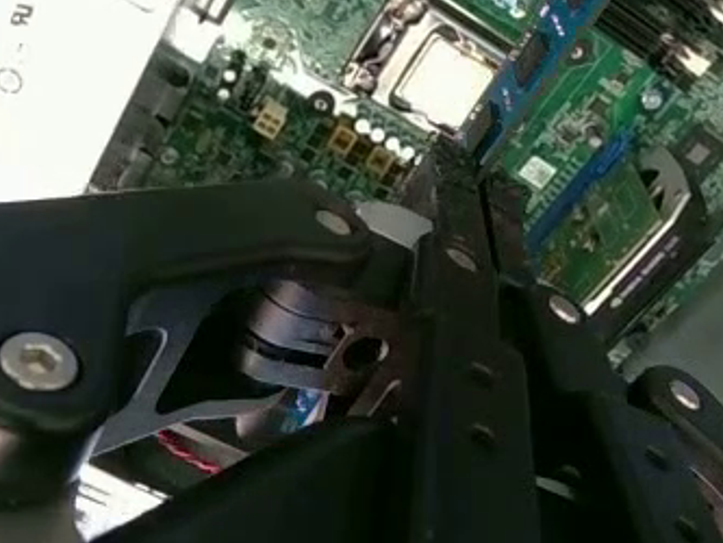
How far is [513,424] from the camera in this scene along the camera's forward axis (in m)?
0.088

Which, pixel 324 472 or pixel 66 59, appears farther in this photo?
pixel 66 59

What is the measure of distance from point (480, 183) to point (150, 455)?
16.5cm

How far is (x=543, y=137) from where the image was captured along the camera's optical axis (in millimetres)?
360

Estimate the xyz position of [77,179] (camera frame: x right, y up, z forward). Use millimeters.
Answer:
(-72, 24, 223)

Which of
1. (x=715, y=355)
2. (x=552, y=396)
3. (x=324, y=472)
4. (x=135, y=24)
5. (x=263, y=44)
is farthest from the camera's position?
(x=715, y=355)

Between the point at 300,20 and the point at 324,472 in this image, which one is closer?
the point at 324,472

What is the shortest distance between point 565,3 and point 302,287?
0.082 m

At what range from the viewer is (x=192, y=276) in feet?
0.311

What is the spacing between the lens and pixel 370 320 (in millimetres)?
114

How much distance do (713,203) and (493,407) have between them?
31.7cm

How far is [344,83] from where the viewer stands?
34.9 centimetres

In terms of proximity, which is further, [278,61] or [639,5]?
[278,61]

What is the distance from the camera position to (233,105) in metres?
0.360

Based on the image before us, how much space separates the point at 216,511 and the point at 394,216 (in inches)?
2.85

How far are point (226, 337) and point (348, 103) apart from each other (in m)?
0.260

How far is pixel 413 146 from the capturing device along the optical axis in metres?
0.363

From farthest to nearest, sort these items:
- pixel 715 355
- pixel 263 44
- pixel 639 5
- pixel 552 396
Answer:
pixel 715 355 > pixel 263 44 > pixel 639 5 > pixel 552 396

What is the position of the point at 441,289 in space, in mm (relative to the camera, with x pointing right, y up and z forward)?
(10, -2, 111)

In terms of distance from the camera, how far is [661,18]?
0.325 meters

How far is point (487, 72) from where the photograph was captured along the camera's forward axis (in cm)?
34.0

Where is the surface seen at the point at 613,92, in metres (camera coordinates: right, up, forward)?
(0.103, 0.073, 0.347)

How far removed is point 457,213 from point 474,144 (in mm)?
32
